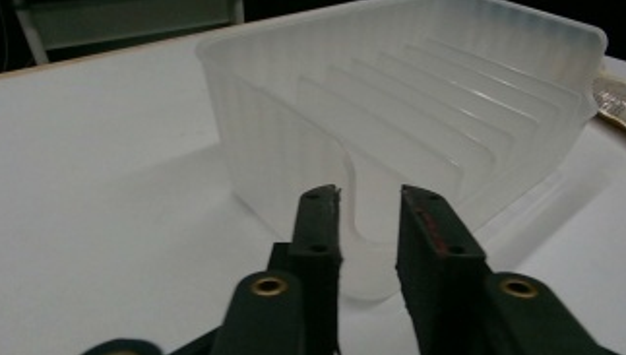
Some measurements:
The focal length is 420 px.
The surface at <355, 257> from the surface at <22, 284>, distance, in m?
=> Approximately 0.167 m.
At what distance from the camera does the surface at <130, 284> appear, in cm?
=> Approximately 21.2 cm.
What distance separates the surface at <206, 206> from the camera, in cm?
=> Approximately 26.0 cm.
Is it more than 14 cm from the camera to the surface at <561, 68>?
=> Yes.
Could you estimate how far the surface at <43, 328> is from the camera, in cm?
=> Approximately 19.1 cm.
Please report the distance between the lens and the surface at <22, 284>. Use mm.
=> Approximately 210 mm.
